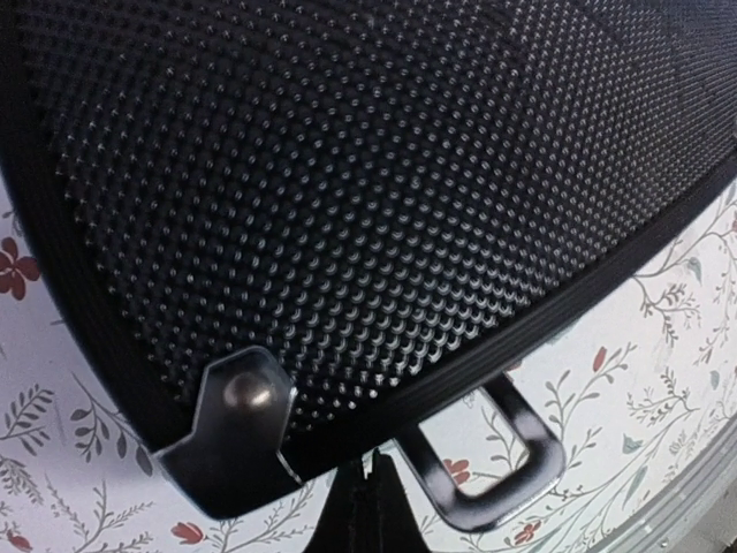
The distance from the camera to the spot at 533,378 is 13.7 centimetres.
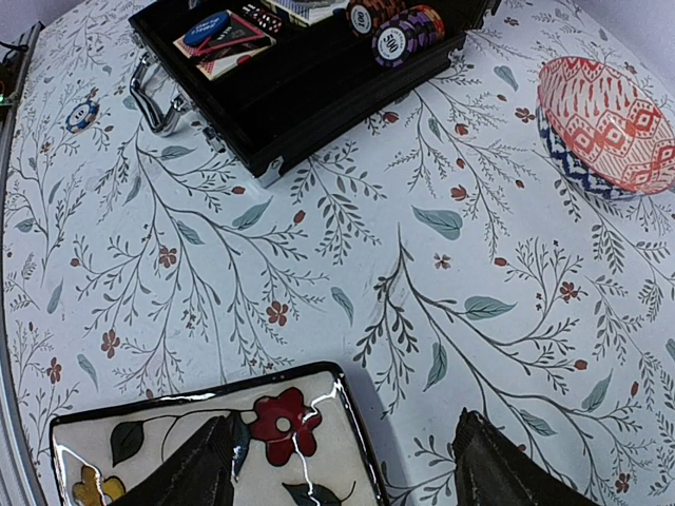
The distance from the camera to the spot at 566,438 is 16.5 centimetres.
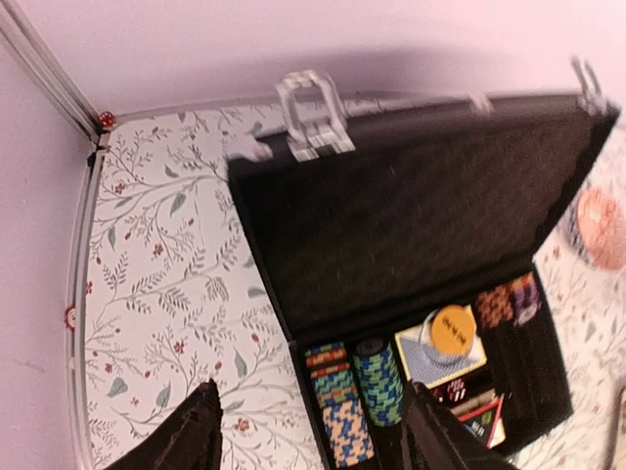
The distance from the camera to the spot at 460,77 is 41.1 centimetres.
